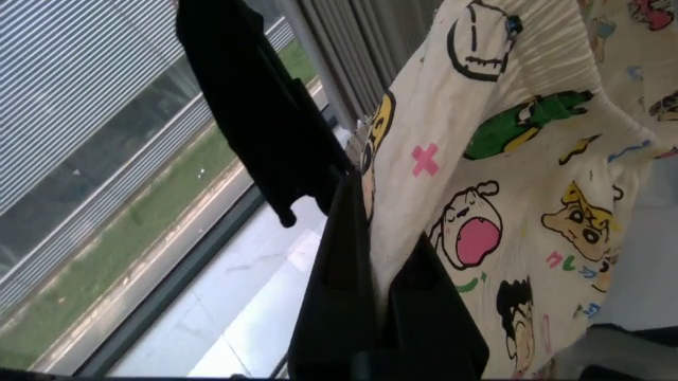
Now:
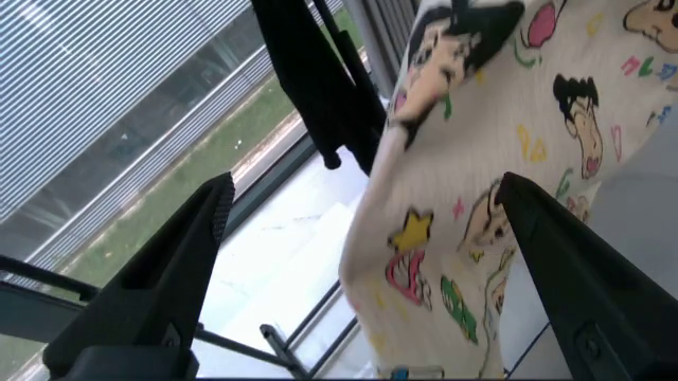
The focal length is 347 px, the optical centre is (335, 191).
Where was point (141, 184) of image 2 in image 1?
[97, 221]
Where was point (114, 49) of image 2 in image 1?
[61, 82]
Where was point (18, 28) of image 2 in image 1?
out of view
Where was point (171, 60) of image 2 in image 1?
[124, 92]
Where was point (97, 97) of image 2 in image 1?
[43, 134]
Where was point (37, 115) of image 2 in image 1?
out of view
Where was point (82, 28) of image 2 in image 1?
[22, 61]
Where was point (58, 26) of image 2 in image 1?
out of view
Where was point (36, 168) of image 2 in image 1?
out of view
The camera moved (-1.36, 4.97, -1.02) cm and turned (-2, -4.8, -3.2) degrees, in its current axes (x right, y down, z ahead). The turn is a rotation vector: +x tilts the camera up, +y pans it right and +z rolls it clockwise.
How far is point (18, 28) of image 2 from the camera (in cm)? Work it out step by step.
In image 1: out of view, so can't triangulate
Depth ≈ 105.2 cm
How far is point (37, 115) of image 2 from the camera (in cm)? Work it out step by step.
In image 1: out of view, so can't triangulate
Depth ≈ 112.2 cm
